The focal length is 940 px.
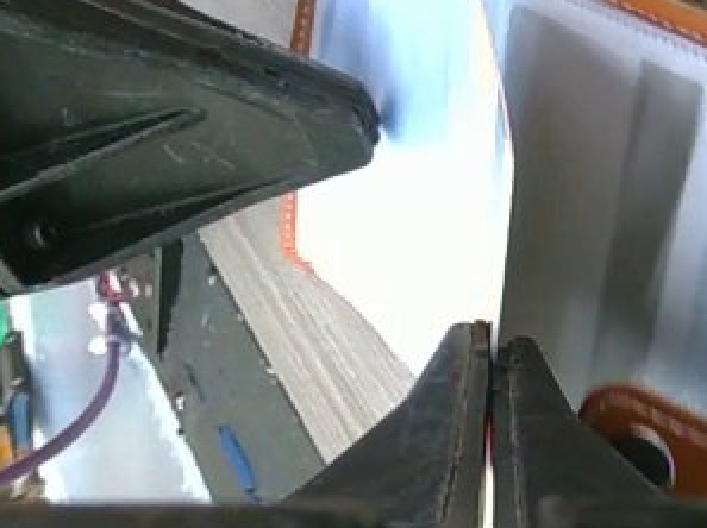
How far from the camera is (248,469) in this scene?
0.359 meters

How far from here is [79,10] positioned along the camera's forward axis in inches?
7.24

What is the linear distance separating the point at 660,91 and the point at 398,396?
12.9cm

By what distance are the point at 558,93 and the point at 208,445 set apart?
0.927 ft

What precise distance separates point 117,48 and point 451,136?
6.5cm

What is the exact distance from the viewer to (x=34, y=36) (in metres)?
0.178

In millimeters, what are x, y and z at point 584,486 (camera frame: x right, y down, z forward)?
(21, 20, 82)

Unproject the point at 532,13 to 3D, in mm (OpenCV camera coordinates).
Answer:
(30, -42, 153)

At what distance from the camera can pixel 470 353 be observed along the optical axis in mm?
128

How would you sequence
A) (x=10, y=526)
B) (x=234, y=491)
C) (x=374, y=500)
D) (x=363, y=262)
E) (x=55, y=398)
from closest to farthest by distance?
(x=10, y=526) → (x=374, y=500) → (x=363, y=262) → (x=234, y=491) → (x=55, y=398)

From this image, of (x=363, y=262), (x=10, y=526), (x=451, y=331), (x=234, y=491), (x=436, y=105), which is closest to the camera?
(x=10, y=526)

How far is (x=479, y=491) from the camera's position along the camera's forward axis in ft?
0.280

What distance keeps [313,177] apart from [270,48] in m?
0.028

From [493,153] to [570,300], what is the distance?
0.100 feet

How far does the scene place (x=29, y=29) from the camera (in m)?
0.177

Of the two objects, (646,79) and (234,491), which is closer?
(646,79)

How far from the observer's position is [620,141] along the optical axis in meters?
0.138

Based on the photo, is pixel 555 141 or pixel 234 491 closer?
pixel 555 141

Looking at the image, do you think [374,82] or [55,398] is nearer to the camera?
[374,82]

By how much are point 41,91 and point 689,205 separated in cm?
12.8

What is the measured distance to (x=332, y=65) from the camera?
0.218 metres

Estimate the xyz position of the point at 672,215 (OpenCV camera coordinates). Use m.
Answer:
(0.046, -0.007, 0.130)

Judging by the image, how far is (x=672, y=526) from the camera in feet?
0.108
